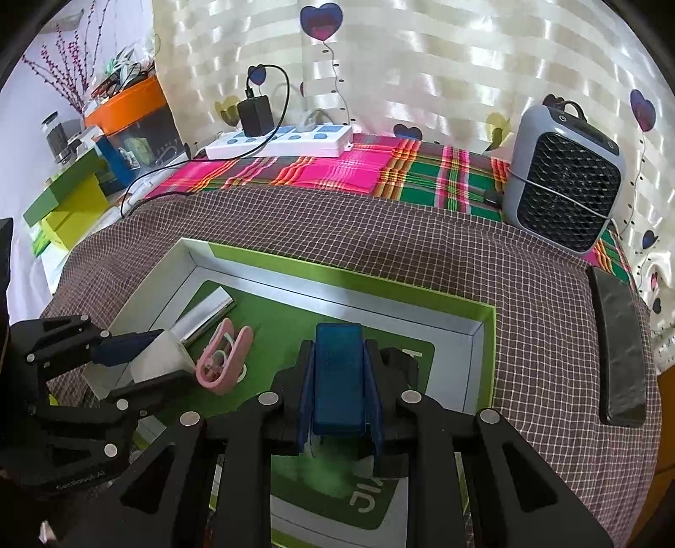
Find out if the spot at 388,399 is farther than 4 centimeters from the camera
(Y/N)
Y.
How much farther into the scene does the spot at 508,160 lie than the spot at 160,302?
11.4 centimeters.
Along the optical axis, what's the offset from the spot at 162,299 to the spot at 283,197?
7.5 centimeters.
Say the depth of the spot at 316,187.
27.4 centimeters.
how far away is the spot at 316,187 from the spot at 264,425
25.4 centimeters.
